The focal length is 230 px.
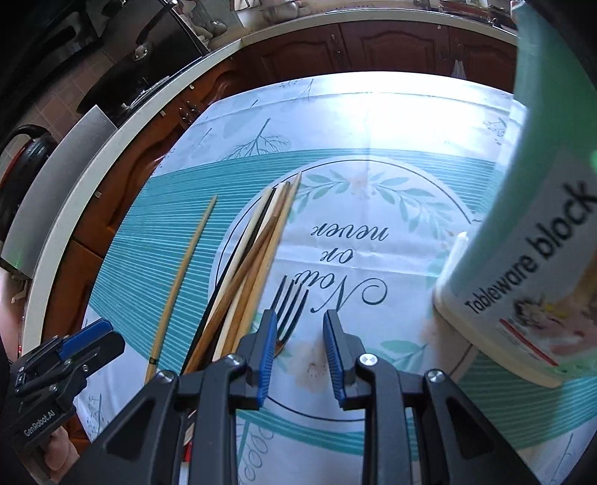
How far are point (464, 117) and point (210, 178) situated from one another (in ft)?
1.01

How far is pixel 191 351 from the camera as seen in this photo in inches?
5.73

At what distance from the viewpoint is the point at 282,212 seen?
0.18 m

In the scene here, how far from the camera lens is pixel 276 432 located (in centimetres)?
10.6

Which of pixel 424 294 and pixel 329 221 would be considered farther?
pixel 329 221

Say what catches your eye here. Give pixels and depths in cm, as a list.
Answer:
- fork (289, 302): 14.3 cm
- single chopstick (180, 276): 18.3 cm

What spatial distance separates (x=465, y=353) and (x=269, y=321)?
11.1 centimetres

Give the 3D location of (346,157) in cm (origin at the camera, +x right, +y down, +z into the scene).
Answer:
(4.1, -8.8, 18.8)

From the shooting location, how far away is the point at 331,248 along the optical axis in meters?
0.15

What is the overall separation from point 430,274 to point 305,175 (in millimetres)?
130

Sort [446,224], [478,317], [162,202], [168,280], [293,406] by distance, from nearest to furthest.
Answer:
[478,317] → [293,406] → [446,224] → [168,280] → [162,202]

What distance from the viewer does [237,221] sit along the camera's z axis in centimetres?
19.0

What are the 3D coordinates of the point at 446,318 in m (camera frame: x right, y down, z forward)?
(0.082, 0.035, 0.107)

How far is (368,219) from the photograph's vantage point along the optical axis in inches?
6.03

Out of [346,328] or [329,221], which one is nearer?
[346,328]

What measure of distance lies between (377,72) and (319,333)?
0.40 metres

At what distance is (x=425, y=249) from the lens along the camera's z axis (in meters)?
0.13

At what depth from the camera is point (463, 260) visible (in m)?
0.08
